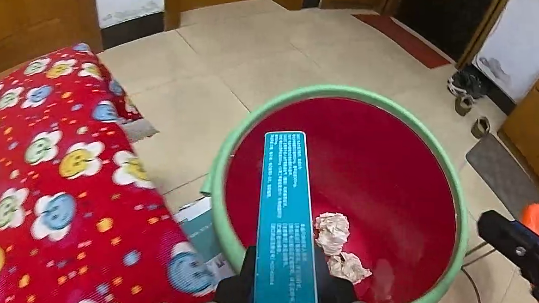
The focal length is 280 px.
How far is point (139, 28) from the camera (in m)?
1.163
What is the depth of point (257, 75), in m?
1.184
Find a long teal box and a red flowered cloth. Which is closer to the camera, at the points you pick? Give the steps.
Long teal box: pixel (285, 219), depth ≈ 10.2 cm
Red flowered cloth: pixel (53, 209), depth ≈ 14.3 cm
Depths: 10.2 < 14.3
Answer: long teal box
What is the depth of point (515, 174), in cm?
122.5
